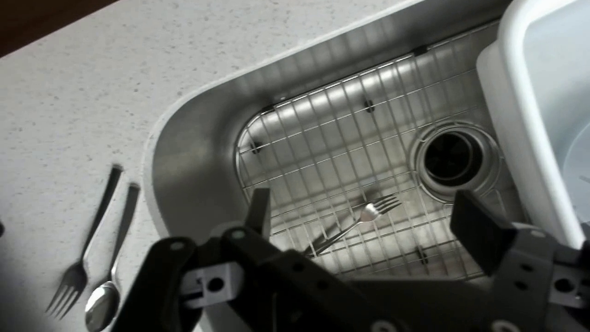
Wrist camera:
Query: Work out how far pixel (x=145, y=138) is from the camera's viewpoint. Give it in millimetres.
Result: 327
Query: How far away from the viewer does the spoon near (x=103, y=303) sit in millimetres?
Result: 364
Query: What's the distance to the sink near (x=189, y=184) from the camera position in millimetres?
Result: 425
